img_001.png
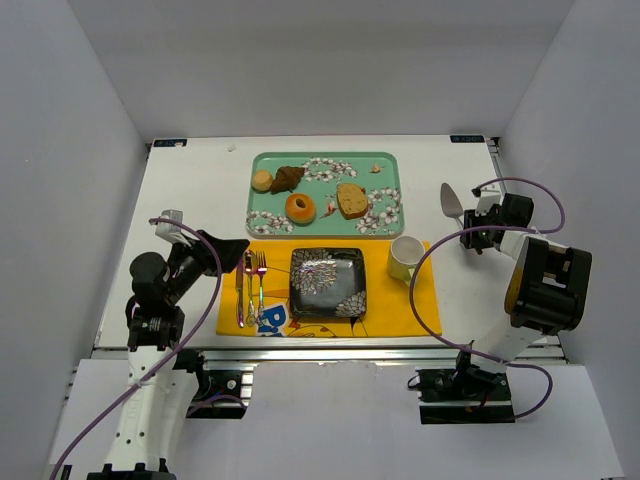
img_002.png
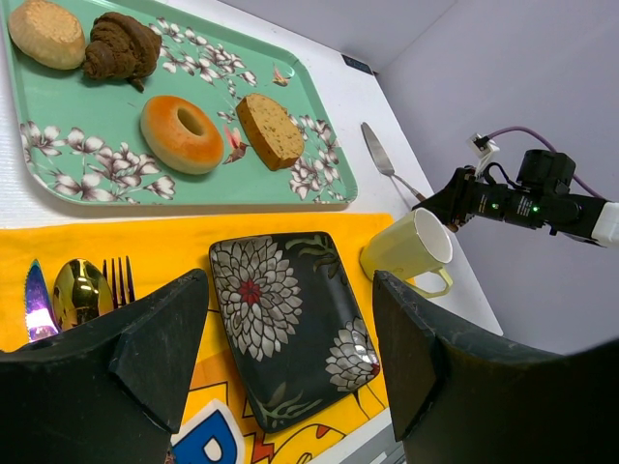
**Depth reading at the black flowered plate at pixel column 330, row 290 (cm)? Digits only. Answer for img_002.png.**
47.9

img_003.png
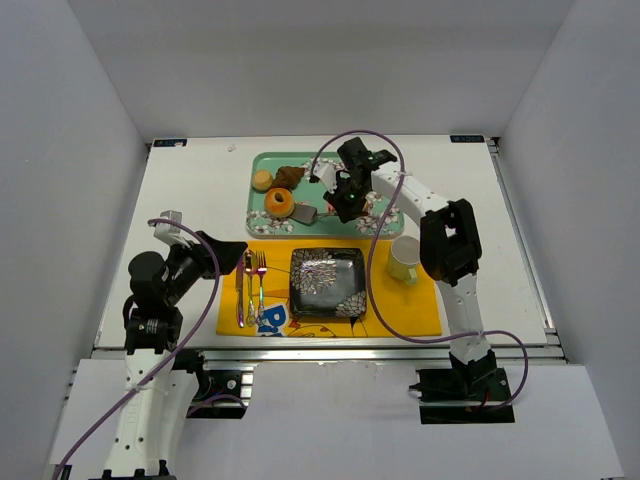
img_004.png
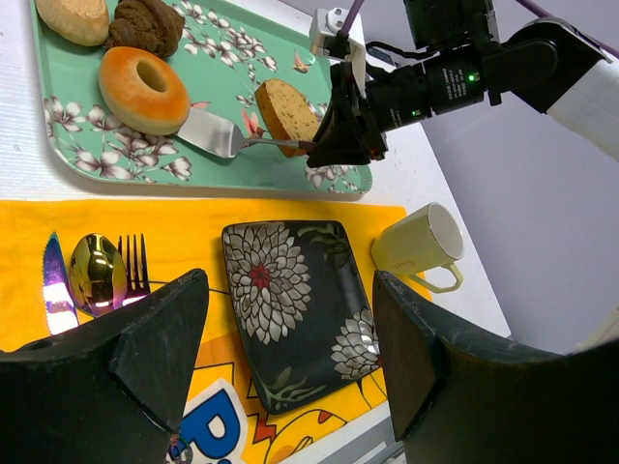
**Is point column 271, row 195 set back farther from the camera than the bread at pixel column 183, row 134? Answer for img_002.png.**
Yes.

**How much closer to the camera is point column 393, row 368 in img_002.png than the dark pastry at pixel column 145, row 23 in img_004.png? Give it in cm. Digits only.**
28.0

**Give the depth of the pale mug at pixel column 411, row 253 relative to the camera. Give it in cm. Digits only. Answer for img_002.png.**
49.1

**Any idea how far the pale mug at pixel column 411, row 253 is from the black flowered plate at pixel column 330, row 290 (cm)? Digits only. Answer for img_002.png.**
11.6

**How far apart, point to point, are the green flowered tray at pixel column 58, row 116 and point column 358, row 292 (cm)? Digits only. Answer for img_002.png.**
40.3

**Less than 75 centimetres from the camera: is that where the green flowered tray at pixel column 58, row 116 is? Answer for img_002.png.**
Yes.

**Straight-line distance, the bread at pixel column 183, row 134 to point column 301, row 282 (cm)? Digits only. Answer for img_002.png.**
21.4

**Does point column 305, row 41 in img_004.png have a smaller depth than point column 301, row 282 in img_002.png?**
No.

